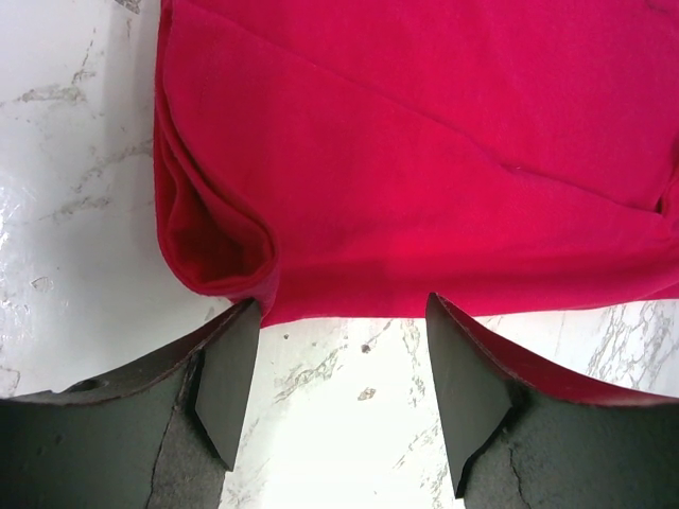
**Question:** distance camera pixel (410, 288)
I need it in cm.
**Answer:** 20.8 cm

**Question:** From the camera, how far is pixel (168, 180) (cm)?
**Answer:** 14.2 cm

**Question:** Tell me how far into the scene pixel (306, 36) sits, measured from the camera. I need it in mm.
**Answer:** 161 mm

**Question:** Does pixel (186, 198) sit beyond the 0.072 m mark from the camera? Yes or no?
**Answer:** Yes

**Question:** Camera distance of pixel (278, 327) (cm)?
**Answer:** 17.7 cm

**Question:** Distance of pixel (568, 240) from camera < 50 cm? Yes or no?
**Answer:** Yes

